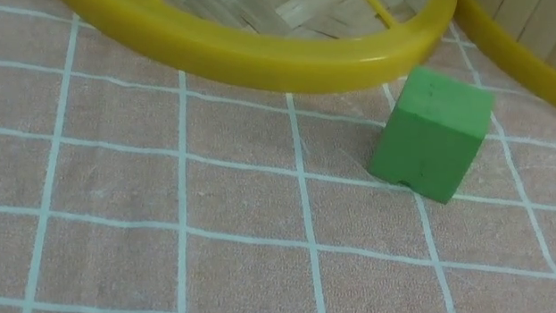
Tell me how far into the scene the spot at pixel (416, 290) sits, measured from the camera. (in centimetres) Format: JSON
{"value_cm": 29.4}
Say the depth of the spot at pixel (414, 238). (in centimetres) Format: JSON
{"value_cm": 31.5}
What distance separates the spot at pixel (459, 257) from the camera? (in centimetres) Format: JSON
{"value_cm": 31.4}
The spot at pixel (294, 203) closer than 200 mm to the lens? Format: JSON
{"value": false}
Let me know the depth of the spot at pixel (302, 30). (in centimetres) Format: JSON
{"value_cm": 37.0}
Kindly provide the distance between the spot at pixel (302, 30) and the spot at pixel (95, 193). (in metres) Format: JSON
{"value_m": 0.133}
